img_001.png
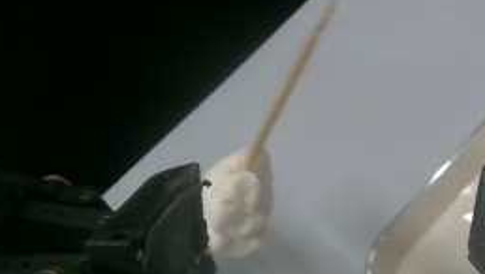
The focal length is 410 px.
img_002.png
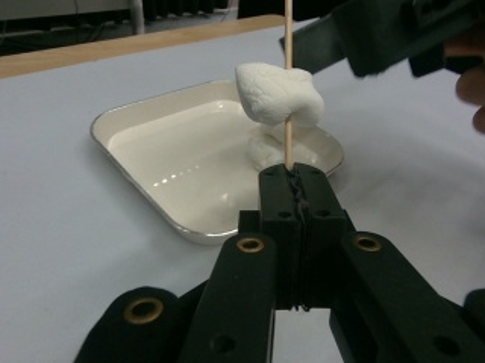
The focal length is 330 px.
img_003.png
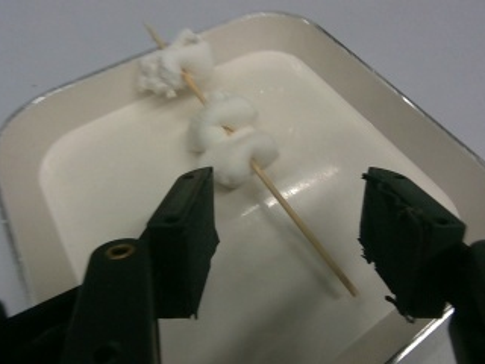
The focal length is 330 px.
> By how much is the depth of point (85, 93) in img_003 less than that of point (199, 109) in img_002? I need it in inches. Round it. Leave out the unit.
6
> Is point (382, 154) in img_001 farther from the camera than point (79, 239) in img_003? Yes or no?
Yes
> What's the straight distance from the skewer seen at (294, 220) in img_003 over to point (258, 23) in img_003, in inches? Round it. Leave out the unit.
4
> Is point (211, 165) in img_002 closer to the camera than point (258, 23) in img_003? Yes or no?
No
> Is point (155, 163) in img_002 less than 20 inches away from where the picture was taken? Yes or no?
Yes
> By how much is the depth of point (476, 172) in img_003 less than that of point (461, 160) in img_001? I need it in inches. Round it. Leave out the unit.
3
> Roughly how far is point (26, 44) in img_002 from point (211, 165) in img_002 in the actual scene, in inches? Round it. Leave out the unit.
75
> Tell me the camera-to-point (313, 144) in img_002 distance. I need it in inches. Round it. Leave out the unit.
11
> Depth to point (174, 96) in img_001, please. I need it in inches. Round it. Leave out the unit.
41
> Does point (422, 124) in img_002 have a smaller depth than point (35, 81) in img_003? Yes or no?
No
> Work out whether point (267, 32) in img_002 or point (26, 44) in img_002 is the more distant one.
point (26, 44) in img_002
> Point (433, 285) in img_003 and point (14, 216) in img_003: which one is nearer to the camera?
point (433, 285) in img_003
